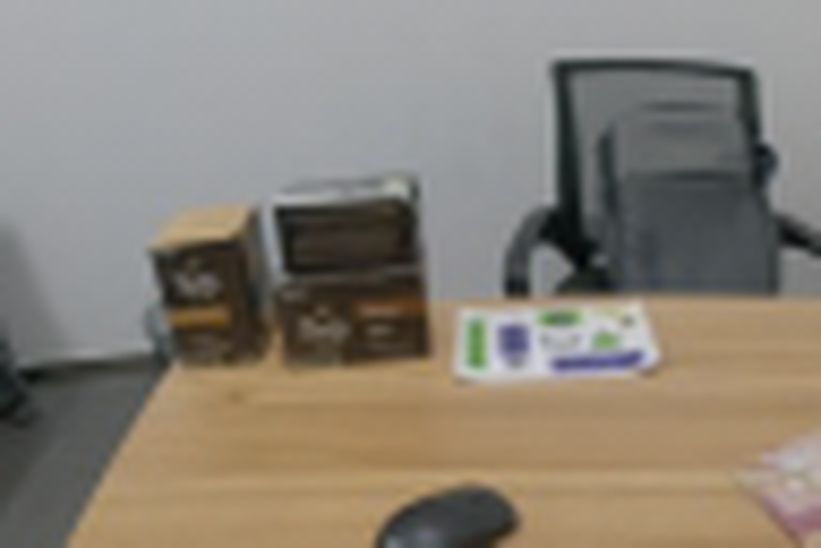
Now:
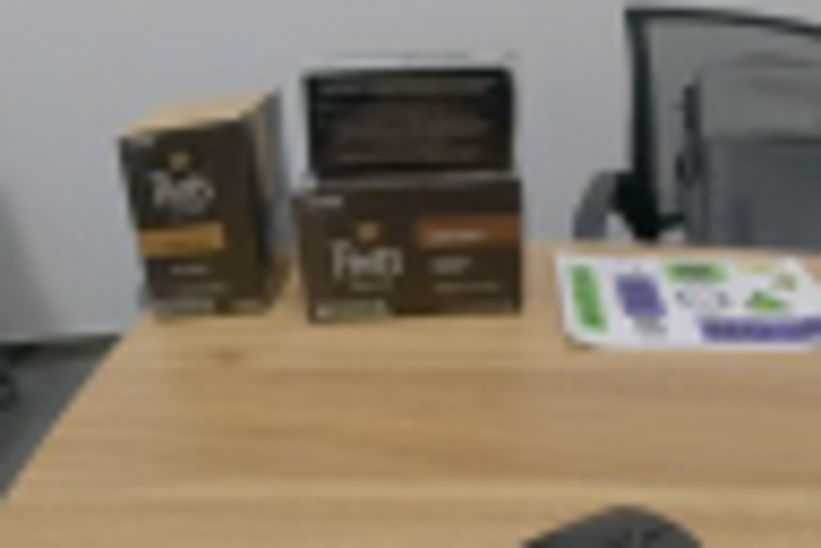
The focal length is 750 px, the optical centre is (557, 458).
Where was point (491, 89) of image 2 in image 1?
[399, 212]
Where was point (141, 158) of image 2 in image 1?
[167, 263]
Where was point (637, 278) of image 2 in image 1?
[515, 325]
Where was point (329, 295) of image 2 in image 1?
[300, 351]
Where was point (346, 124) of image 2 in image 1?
[304, 236]
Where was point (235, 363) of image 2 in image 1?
[239, 401]
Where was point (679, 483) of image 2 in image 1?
[512, 470]
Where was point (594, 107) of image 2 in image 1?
[538, 142]
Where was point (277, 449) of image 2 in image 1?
[270, 457]
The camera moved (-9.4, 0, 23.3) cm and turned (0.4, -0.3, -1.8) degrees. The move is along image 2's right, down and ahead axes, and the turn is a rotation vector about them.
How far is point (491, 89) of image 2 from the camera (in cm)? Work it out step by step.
Same point in image 1: (399, 212)
Lens distortion: too large to triangulate
Estimated depth: about 40.9 cm
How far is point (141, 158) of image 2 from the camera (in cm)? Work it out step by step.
Same point in image 1: (167, 263)
Lens distortion: too large to triangulate
Estimated depth: about 40.9 cm
